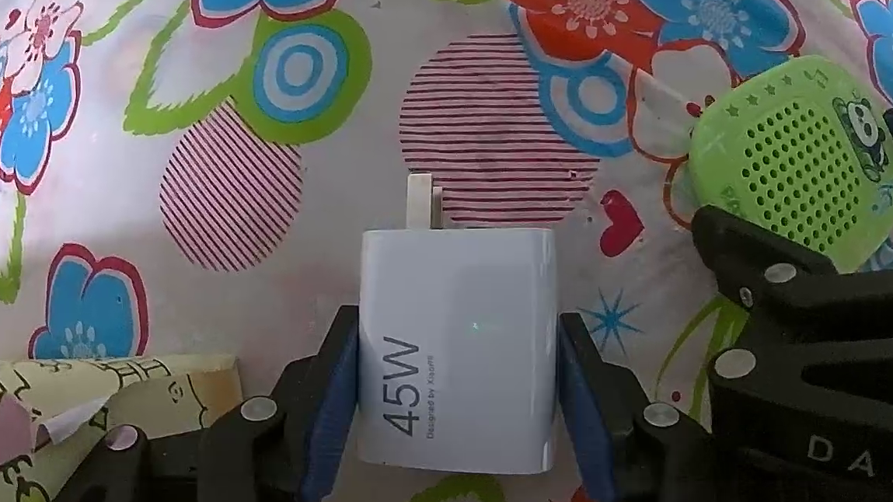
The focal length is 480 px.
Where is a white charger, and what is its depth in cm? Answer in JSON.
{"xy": [458, 308], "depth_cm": 10.3}
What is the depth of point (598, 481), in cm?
7.2
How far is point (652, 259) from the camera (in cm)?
12.7
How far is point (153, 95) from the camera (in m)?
0.153
